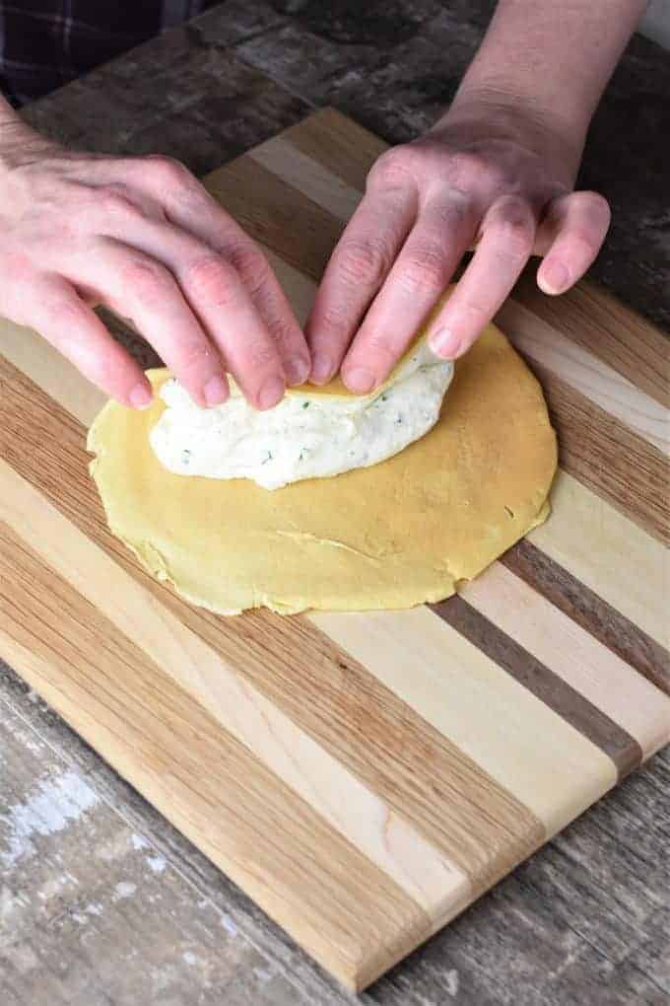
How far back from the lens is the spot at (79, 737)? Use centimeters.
71.4
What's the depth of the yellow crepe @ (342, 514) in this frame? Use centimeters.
76.1
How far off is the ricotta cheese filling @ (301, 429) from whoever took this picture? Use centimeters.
75.4
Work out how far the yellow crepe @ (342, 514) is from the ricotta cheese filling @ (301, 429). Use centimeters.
3.4
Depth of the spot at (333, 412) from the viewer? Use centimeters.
75.4
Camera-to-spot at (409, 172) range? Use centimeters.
77.8
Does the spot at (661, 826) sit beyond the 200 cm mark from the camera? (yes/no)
no
